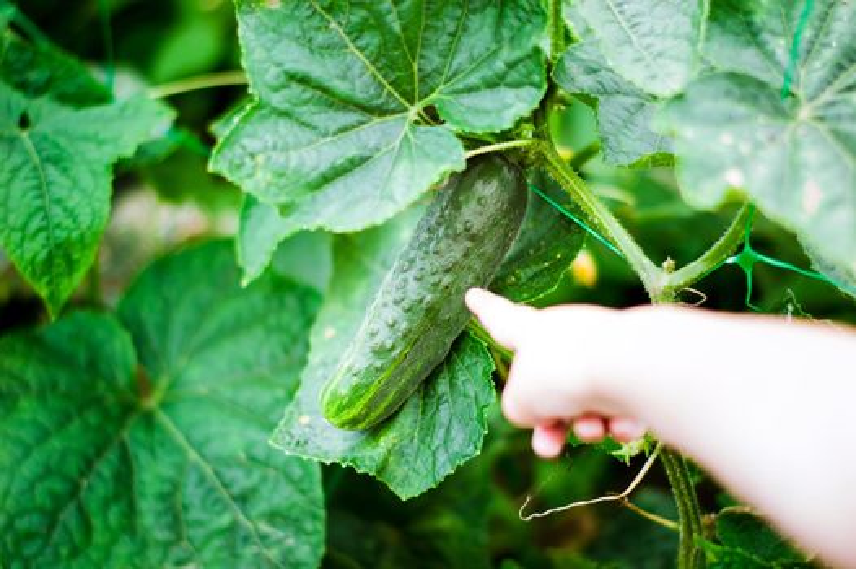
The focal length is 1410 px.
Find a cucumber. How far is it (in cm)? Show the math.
Pixel: (428, 293)
Opposite edges: (340, 426), (510, 163)
Span in pixels = √((510 - 340)² + (426 - 163)²) = 313 px
True span ≈ 12.0 cm
Distance from the camera = focal length · true span / span in pixels = 1410 · 12.0 / 313 = 54.1 cm
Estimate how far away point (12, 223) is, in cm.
62.5
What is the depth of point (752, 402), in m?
0.405
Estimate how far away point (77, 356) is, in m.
0.743
